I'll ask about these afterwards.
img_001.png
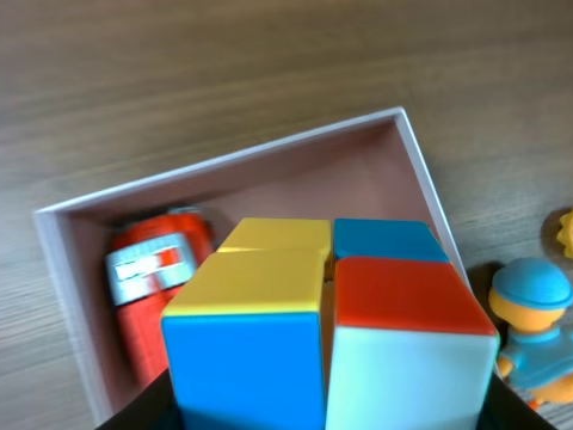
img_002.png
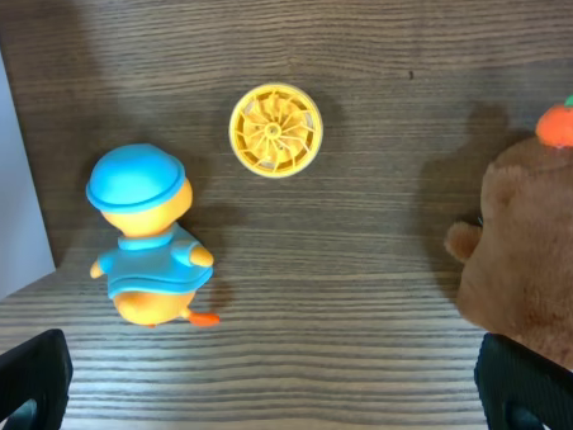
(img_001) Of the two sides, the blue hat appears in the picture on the right.
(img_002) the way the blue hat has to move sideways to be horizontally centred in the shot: right.
